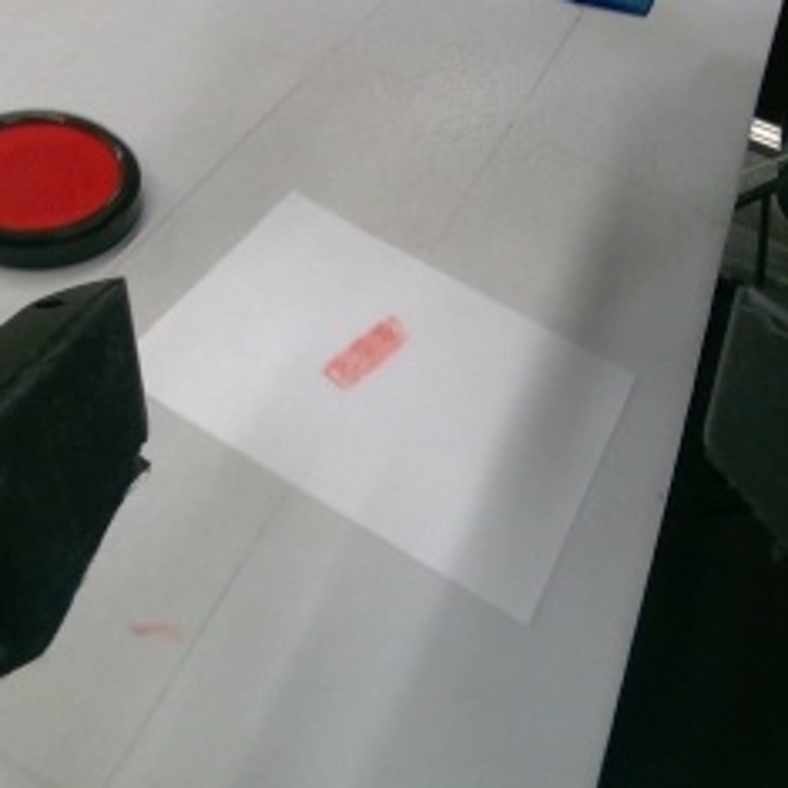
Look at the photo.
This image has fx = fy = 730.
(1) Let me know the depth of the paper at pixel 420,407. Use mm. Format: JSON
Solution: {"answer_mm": 239}
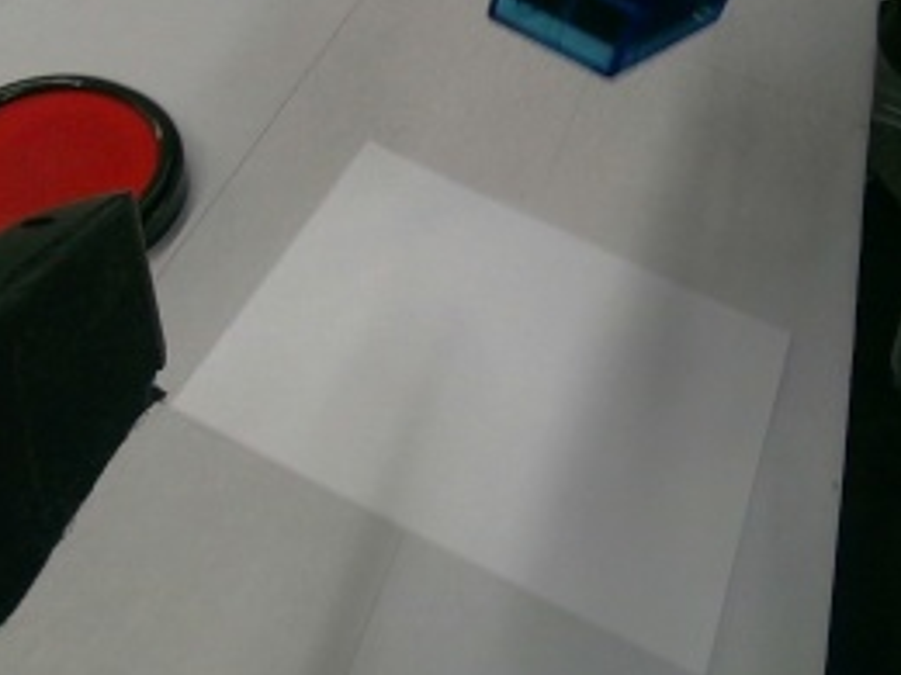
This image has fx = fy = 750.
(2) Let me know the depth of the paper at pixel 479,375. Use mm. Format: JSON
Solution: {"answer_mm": 209}
